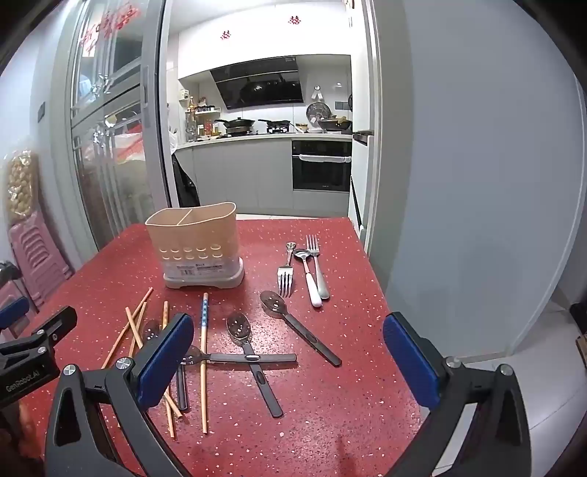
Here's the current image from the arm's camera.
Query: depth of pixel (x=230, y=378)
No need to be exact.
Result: It's about 23 cm away.
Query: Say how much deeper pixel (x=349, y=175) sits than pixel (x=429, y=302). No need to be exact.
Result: Looks like 127 cm.
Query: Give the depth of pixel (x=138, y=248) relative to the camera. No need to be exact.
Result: The depth is 53 cm.
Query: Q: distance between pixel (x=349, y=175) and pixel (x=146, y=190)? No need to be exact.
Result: They're about 155 cm apart.
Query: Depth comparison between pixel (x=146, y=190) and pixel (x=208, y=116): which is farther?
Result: Pixel (x=208, y=116) is further.
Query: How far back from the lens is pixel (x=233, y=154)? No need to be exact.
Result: Maybe 193 cm.
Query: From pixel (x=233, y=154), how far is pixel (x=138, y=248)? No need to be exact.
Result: Roughly 166 cm.
